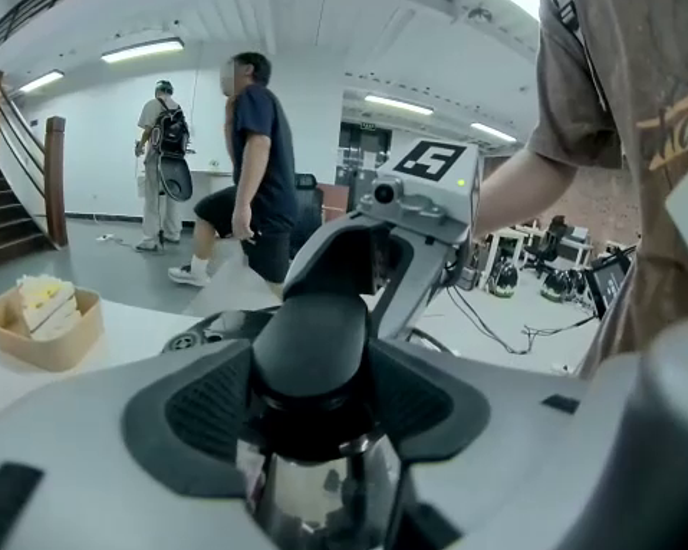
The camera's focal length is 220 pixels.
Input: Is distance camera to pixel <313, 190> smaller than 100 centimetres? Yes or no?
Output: No.
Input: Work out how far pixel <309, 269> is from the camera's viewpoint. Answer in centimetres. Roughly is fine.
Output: About 17 centimetres.
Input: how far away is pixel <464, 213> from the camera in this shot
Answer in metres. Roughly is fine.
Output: About 0.16 metres.
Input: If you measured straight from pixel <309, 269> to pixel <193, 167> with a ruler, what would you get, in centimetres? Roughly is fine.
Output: About 304 centimetres.
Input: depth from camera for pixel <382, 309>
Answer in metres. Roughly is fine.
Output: About 0.13 metres.
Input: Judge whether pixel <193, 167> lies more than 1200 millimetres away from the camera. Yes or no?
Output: Yes.
